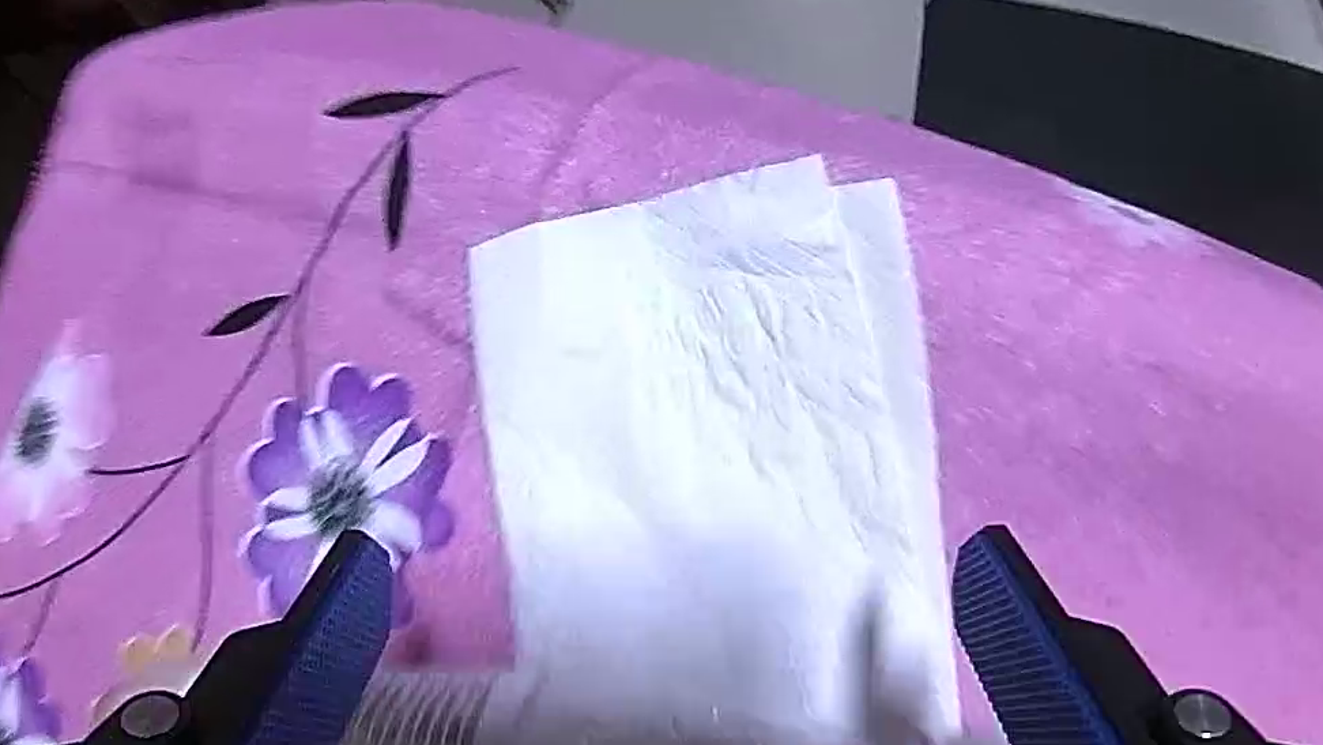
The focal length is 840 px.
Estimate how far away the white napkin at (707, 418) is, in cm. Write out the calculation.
Real size ≈ 11.0 cm
Edge pixels: (679, 191), (747, 729)
Size in the image = √((747 - 679)² + (729 - 191)²) = 542 px
Depth = focal length × real size / size in the image = 840 × 11.0 / 542 = 17.0 cm
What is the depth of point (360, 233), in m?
0.20
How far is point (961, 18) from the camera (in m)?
1.12
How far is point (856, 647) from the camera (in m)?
0.15
